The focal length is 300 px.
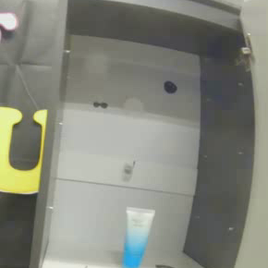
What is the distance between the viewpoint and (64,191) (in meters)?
0.735

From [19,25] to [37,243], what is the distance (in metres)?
1.062

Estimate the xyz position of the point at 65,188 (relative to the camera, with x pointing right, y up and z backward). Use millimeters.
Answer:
(-178, -161, -737)

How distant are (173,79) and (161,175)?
31.6cm

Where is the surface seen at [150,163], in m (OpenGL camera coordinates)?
(0.046, -0.088, -0.791)

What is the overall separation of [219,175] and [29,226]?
2.074 feet

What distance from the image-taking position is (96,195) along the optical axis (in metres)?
0.748

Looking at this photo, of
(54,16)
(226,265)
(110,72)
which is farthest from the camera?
(54,16)

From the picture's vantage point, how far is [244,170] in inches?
22.34

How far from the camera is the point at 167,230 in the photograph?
758 millimetres

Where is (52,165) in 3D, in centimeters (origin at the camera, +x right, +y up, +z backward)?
(-12.4, -5.4, -43.5)

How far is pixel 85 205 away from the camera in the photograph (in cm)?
73.7

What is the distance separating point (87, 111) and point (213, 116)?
0.332 m

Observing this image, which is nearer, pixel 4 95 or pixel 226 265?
pixel 226 265

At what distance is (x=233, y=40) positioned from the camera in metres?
0.661

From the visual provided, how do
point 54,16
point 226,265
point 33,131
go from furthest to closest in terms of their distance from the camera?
point 54,16
point 33,131
point 226,265

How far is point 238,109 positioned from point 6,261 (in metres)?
0.878

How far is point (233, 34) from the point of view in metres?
0.642

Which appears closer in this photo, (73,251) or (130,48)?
(73,251)

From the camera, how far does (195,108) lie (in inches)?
33.34

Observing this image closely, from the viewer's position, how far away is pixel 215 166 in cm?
69.5

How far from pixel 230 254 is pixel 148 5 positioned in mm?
579

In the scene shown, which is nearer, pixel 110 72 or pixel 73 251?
pixel 73 251
